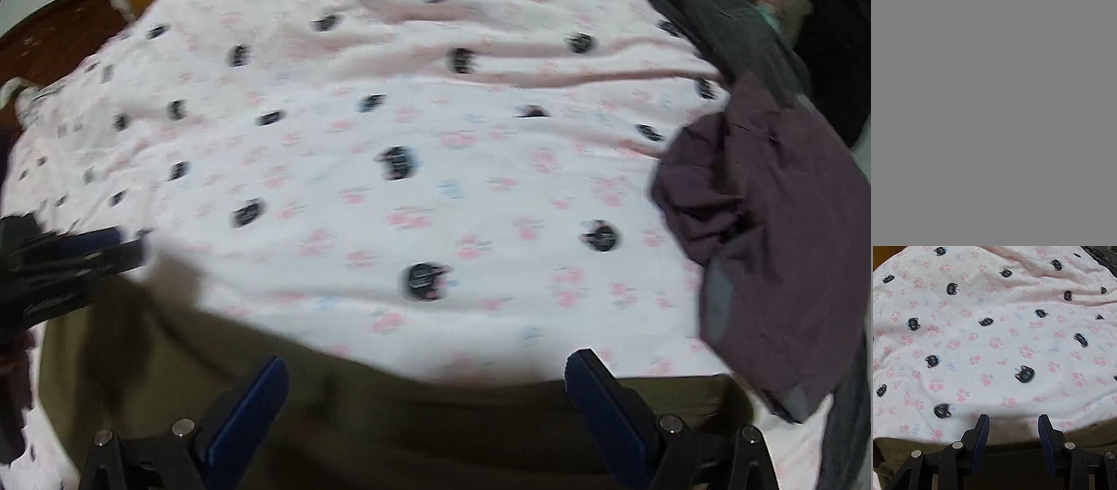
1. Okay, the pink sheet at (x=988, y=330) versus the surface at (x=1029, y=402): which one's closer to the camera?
The surface at (x=1029, y=402) is closer to the camera.
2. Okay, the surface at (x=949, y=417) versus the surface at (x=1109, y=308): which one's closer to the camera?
The surface at (x=949, y=417) is closer to the camera.
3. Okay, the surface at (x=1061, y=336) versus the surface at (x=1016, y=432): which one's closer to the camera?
The surface at (x=1016, y=432) is closer to the camera.
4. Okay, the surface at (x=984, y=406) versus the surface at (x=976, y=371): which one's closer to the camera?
The surface at (x=984, y=406) is closer to the camera.
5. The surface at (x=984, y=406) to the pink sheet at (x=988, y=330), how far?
I'd say 16.6 cm.
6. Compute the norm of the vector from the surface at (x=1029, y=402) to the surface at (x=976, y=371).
Around 10.4 cm, point to point.
